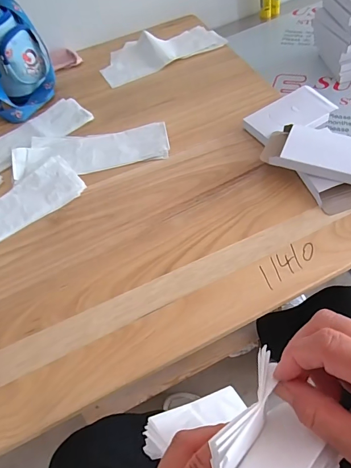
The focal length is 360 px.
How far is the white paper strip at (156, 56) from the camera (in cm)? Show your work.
Edges: (102, 75), (214, 31)
True size ≈ 27.2 cm
Size in pixels = √((214 − 102)² + (75 − 31)²) = 120 px
Distance = focal length × true size / size in pixels = 360 × 27.2 / 120 = 81.6 cm
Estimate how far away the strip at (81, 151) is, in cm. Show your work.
Edges: (11, 162), (169, 143)
True size ≈ 27.9 cm
Size in pixels = √((169 − 11)² + (162 − 143)²) = 159 px
Distance = focal length × true size / size in pixels = 360 × 27.9 / 159 = 63.2 cm
